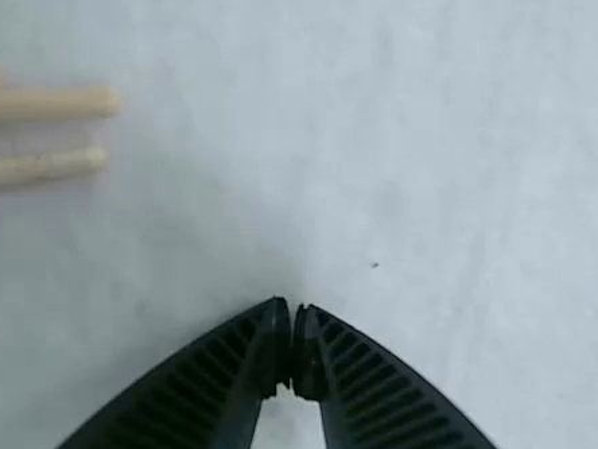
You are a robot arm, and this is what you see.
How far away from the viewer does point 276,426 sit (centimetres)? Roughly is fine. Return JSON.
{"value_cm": 15}
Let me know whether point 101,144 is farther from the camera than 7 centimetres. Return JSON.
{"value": true}
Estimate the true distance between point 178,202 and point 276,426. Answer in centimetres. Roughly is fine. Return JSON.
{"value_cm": 6}
